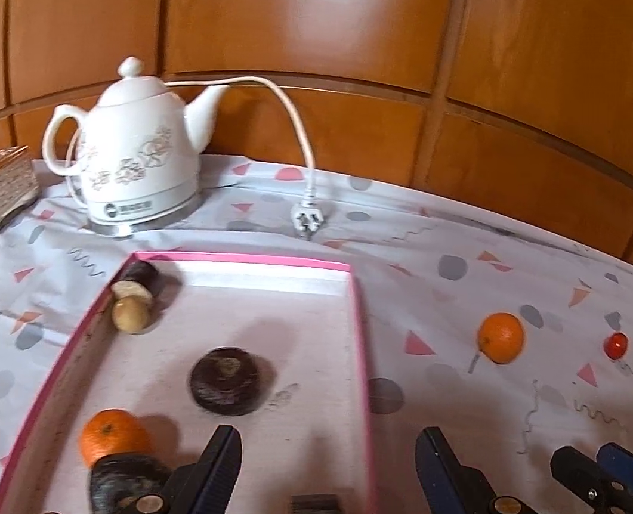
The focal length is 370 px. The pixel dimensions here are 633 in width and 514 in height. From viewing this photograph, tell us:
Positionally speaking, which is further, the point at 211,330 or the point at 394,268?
the point at 394,268

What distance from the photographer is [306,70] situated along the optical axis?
1.455 ft

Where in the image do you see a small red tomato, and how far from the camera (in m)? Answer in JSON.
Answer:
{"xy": [615, 344], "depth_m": 0.290}

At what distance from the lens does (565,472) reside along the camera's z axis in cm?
13.2

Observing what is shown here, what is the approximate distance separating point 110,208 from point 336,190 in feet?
0.916

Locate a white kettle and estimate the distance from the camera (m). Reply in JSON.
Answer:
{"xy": [133, 158], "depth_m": 0.343}

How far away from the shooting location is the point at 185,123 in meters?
0.379

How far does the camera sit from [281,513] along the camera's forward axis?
14.8cm

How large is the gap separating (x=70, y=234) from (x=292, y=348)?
32.0 centimetres

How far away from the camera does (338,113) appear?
46.9 centimetres

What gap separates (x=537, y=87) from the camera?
1.271 ft

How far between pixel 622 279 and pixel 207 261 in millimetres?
590

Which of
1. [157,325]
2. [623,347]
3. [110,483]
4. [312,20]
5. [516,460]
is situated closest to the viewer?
[110,483]

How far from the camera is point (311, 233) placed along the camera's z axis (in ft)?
1.322

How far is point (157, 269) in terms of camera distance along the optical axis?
0.888 feet

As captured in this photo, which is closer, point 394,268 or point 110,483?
point 110,483

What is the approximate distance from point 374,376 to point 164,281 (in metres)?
0.194

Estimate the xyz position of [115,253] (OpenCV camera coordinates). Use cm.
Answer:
(-20.5, -1.2, 33.7)

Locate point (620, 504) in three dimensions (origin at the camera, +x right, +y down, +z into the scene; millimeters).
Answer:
(123, 89, 81)

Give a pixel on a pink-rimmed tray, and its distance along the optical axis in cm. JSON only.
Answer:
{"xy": [310, 347], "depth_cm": 25.1}
